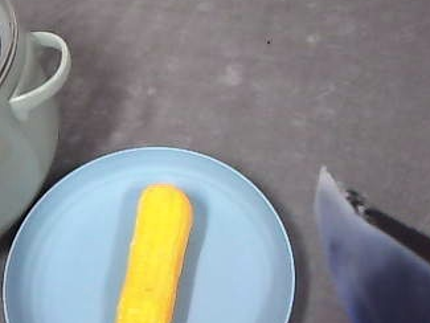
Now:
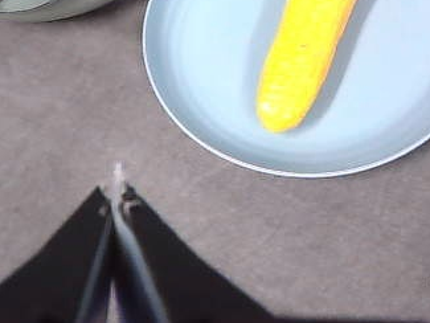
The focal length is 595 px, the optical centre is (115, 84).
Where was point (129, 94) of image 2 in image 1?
out of view
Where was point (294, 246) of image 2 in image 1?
out of view
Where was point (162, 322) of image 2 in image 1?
on the gripper
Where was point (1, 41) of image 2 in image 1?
out of view
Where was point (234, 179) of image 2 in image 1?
out of view
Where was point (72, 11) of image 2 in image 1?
out of view
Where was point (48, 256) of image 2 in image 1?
on the gripper
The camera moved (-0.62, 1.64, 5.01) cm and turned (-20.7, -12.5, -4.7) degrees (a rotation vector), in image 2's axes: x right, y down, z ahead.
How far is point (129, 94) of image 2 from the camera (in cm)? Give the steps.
In image 1: out of view, so can't triangulate
Depth by eye ≈ 40.8 cm
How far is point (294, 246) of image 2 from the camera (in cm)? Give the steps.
In image 1: out of view, so can't triangulate
Depth by eye ≈ 33.4 cm
